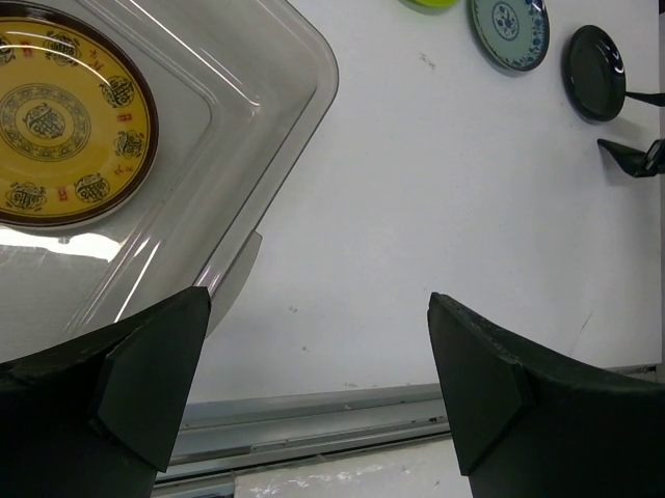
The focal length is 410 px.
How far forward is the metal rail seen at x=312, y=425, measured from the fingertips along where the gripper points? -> Around 41 millimetres forward.
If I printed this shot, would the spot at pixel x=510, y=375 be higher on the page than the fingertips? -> No.
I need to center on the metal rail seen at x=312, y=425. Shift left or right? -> Left!
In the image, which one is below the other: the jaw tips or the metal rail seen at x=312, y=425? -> The metal rail seen at x=312, y=425 appears below the jaw tips in the image.
